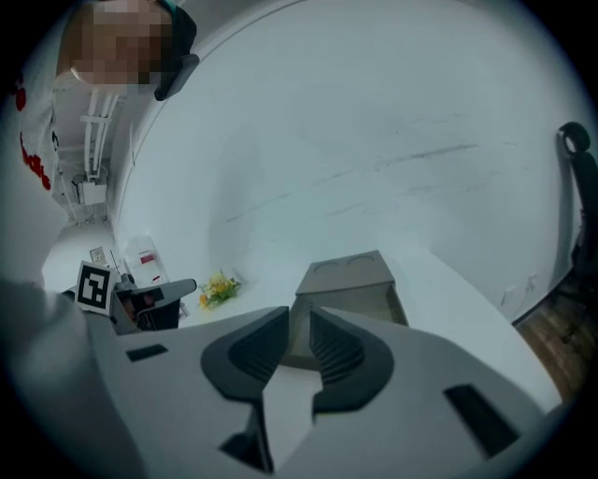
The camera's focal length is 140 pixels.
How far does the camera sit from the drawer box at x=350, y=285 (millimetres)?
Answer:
306 millimetres
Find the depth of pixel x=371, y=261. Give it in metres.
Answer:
0.372 metres
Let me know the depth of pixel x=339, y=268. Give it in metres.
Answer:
0.398 metres
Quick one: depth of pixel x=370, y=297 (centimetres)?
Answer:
29.0 centimetres
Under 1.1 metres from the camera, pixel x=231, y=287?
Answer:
Yes
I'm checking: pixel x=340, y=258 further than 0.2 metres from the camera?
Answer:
Yes
